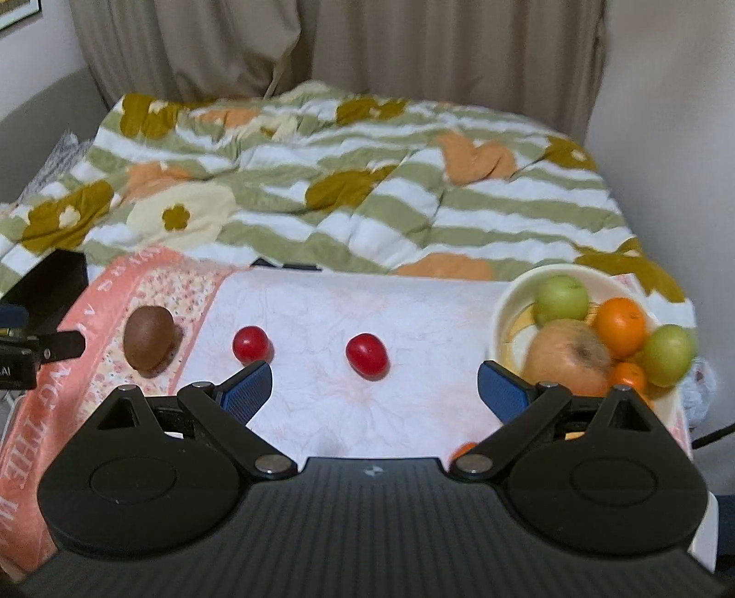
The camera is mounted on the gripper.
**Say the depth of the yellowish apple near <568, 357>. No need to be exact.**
I'd say 20 cm.

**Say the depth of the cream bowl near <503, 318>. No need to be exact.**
I'd say 27 cm.

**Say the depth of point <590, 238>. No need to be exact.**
I'd say 63 cm.

